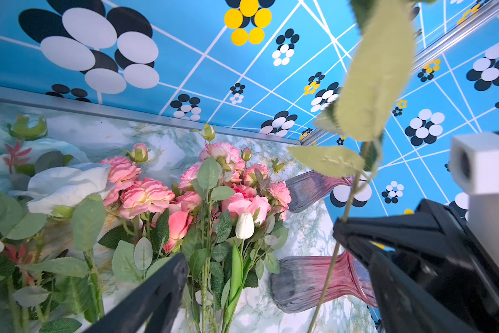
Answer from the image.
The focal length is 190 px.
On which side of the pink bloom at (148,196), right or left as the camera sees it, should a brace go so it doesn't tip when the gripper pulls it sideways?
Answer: Right.
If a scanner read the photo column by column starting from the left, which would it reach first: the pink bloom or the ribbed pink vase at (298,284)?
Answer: The pink bloom.
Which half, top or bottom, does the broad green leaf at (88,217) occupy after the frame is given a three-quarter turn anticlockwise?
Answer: Top.
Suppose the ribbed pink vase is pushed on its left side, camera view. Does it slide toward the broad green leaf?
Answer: No.
